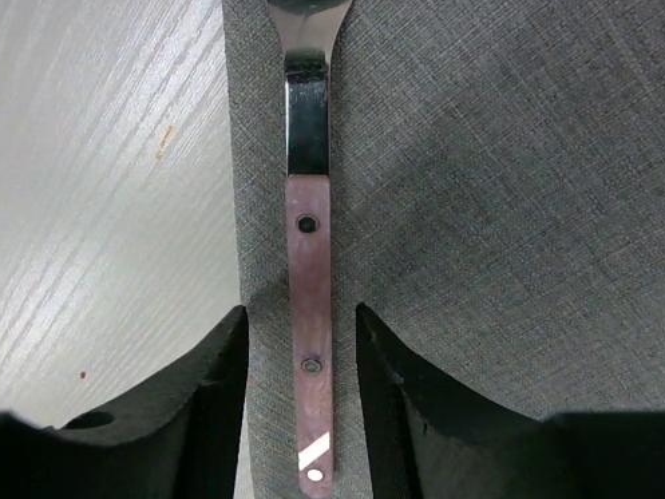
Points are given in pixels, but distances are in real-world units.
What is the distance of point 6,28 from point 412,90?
0.363 feet

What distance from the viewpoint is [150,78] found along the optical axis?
0.445 feet

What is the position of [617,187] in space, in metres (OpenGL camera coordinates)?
(0.070, 0.015, -0.131)

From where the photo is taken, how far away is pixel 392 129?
5.17 inches

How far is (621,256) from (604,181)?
0.022 m

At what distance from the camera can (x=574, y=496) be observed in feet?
0.106

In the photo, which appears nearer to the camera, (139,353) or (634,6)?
(634,6)

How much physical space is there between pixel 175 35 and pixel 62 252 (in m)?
0.081

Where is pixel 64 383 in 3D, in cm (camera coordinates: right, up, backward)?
(-9.9, -5.0, -18.9)

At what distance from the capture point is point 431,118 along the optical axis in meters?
0.129

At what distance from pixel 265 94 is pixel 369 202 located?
0.128 feet

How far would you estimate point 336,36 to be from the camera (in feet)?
0.402

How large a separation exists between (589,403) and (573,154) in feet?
0.254

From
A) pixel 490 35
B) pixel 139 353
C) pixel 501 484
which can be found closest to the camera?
pixel 501 484

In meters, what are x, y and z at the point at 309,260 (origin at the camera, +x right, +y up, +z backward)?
(-0.006, -0.003, -0.143)

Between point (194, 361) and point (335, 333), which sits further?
point (335, 333)

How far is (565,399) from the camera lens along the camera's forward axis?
16.1cm

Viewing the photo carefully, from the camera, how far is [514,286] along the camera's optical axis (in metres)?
0.146

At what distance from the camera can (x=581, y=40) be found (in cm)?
11.7

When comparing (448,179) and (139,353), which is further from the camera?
(139,353)

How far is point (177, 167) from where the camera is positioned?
0.146m

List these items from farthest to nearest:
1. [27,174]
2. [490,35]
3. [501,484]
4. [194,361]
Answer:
1. [27,174]
2. [490,35]
3. [194,361]
4. [501,484]

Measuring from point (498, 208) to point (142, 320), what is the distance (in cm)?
11.7
